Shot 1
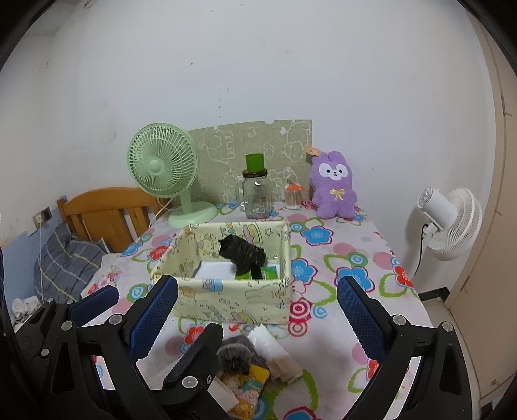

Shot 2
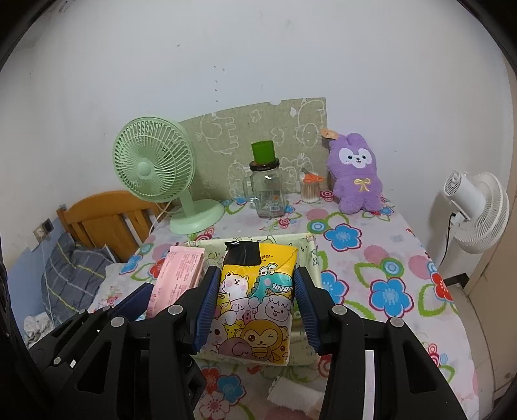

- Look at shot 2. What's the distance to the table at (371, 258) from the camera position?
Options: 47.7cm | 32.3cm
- 32.3cm
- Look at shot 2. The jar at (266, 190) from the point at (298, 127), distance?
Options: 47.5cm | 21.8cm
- 21.8cm
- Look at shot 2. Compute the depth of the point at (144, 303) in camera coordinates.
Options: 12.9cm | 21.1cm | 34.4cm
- 12.9cm
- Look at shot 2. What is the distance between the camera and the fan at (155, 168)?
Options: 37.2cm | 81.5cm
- 37.2cm
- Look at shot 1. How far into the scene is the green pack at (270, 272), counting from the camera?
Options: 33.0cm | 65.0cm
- 33.0cm
